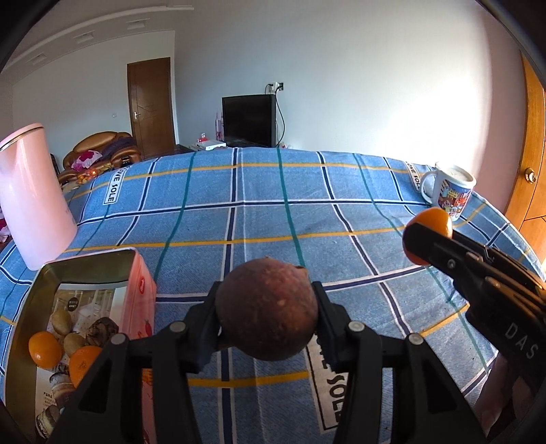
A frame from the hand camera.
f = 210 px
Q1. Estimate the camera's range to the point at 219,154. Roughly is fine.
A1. 0.3 m

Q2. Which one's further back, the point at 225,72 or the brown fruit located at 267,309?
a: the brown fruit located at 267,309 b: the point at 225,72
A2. b

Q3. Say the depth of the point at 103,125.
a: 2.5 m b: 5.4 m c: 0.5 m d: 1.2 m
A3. a

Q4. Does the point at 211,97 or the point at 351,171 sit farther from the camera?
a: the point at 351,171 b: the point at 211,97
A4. b

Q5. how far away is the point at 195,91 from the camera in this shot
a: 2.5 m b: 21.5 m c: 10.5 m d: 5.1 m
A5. a

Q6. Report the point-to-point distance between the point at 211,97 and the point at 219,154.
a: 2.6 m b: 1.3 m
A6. a

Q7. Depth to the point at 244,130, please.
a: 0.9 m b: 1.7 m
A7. b

